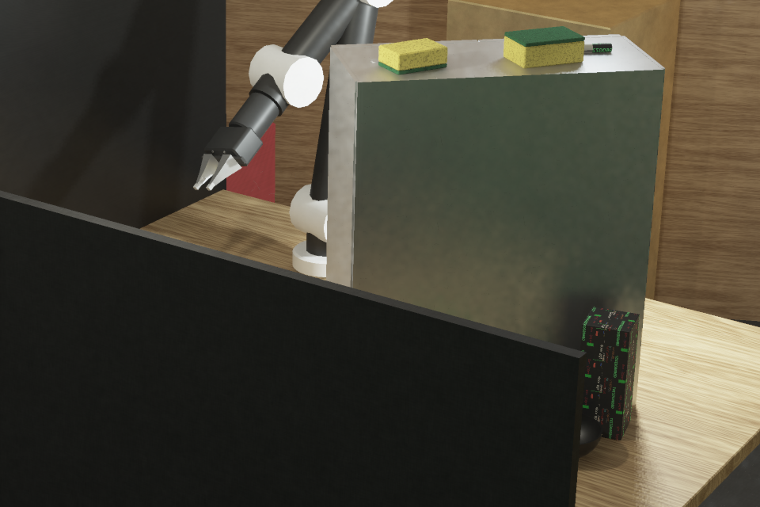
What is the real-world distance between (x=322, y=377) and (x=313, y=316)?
8.7 centimetres

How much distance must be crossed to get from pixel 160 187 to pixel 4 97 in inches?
20.75

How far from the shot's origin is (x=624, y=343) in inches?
116.50

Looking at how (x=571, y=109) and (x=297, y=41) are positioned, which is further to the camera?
(x=297, y=41)

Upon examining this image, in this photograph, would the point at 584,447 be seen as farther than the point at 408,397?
Yes

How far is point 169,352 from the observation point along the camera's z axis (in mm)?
2710

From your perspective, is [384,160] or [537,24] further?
[537,24]

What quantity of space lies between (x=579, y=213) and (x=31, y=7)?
1.080 meters

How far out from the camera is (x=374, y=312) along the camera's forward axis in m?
2.488

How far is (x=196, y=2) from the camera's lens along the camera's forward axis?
12.461 ft

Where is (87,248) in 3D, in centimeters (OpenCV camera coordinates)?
(-41.9, -0.7, 273.3)

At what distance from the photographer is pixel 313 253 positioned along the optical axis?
11.844ft

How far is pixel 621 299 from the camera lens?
3057mm

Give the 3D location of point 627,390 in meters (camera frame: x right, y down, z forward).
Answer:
(0.390, 0.217, 3.010)

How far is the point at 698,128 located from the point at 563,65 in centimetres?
266.0

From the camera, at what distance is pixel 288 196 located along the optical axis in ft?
18.797

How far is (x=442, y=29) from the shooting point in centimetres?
548.4
